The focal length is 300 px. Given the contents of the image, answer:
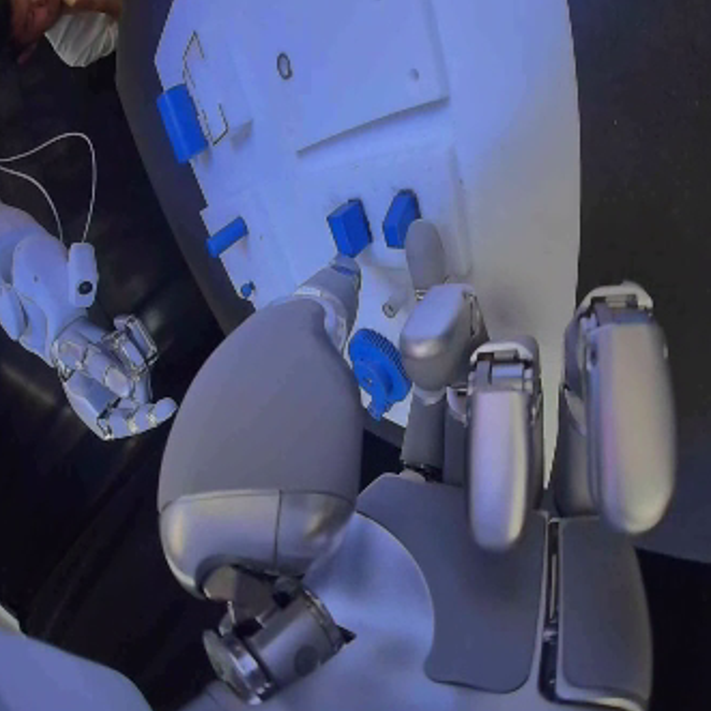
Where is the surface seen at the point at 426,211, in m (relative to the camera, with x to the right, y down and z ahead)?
(0.034, -0.056, 0.133)

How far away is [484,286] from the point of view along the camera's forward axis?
0.464 feet

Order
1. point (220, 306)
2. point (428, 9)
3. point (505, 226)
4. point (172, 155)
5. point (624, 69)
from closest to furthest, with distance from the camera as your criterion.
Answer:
point (624, 69), point (428, 9), point (505, 226), point (172, 155), point (220, 306)

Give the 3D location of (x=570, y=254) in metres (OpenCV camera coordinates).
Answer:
(0.092, -0.033, 0.101)

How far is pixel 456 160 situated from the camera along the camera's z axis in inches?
4.36

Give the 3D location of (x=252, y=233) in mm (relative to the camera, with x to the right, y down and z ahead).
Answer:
(-105, -95, 275)

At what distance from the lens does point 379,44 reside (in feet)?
0.310

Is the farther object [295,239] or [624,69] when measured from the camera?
[295,239]

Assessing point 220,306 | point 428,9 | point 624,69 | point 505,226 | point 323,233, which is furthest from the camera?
point 220,306

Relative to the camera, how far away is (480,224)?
12.2 cm

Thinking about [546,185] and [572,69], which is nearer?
[572,69]

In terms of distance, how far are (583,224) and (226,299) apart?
0.537 m

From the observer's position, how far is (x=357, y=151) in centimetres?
14.3

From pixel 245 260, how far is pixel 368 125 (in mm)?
235

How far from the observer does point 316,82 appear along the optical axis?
0.412ft

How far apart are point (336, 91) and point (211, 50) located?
120 millimetres

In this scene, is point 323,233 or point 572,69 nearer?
point 572,69

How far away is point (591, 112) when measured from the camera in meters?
0.065

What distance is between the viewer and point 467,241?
0.131 meters

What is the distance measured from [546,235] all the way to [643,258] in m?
0.045

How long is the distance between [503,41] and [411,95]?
4.3 cm

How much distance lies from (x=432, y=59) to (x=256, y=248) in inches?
9.44

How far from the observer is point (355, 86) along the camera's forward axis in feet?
0.374
